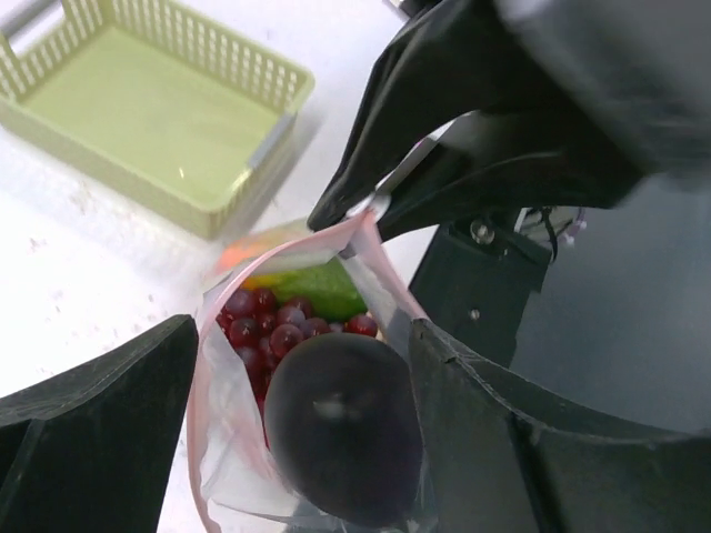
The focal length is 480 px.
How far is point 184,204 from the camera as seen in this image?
43.6 centimetres

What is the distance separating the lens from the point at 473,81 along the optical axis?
0.394 ft

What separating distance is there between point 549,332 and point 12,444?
1.867 feet

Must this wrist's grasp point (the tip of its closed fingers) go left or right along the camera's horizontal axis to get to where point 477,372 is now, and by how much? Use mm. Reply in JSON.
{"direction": "right", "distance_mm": 42}

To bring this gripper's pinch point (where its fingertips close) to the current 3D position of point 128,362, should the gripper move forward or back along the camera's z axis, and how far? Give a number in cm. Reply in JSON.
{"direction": "back", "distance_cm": 5.0}

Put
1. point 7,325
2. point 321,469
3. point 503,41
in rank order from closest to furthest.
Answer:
1. point 503,41
2. point 321,469
3. point 7,325

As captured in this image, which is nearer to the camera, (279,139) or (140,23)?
(279,139)

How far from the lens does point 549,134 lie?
127 millimetres

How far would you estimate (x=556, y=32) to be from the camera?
101 mm

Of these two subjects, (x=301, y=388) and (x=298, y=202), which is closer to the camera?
(x=301, y=388)

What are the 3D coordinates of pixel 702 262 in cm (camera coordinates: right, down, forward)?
(45.6, -0.5, 66.6)

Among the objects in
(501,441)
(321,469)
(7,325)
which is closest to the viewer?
(501,441)

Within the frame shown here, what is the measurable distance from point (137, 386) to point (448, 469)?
0.069m

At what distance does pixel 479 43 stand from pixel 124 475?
0.121m

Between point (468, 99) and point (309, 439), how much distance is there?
0.138 metres

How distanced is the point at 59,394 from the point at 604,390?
58.3 centimetres

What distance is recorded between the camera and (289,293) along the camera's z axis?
30.4cm

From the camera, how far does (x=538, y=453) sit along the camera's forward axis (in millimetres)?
63

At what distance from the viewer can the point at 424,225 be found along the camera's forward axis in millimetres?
176

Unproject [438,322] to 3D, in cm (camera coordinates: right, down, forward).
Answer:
(8.8, 6.1, 52.7)

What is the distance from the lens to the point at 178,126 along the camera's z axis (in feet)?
1.804

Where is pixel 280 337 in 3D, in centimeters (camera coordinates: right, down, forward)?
(-4.5, 4.2, 28.1)

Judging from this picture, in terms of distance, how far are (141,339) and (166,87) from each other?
0.540 meters

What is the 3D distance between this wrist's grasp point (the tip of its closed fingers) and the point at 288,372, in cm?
6.7

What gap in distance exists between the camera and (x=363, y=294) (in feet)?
0.672

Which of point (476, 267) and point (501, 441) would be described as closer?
point (501, 441)

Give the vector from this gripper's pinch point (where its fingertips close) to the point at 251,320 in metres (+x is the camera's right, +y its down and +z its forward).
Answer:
(-0.048, 0.015, 0.149)
